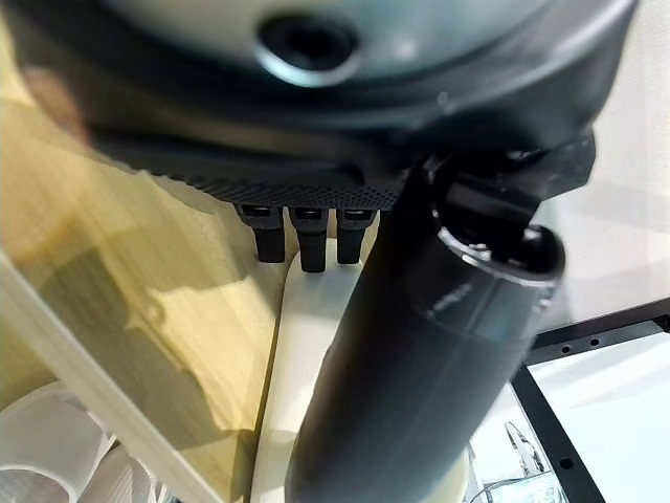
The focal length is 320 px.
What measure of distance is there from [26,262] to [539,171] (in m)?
0.106

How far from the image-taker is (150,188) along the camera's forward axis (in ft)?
0.343

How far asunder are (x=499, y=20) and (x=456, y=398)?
0.201 ft

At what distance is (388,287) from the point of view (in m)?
0.061

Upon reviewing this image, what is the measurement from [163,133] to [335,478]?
0.088m

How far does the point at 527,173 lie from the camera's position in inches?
2.38

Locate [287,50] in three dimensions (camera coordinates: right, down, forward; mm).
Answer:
(-8, -29, 43)

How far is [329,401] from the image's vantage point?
7.8cm

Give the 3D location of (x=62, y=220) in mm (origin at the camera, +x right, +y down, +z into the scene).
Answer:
(-69, -10, 76)

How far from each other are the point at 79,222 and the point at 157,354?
0.137ft

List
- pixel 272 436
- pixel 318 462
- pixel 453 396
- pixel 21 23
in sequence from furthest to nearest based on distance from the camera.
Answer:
pixel 272 436, pixel 318 462, pixel 453 396, pixel 21 23

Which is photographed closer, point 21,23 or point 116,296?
point 21,23

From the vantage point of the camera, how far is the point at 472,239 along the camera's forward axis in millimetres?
60

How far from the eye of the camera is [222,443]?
0.113 metres

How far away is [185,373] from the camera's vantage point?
4.07 inches

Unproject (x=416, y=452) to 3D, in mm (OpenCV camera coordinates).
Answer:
(15, 42, 71)

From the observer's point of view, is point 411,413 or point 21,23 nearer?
point 21,23

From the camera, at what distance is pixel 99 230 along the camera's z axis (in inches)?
3.33

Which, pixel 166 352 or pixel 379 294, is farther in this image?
pixel 166 352

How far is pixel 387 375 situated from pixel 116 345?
0.233 ft

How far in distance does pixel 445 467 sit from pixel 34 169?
11.8 cm

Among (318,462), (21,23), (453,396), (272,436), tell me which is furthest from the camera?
(272,436)

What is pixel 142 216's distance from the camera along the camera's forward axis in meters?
0.100
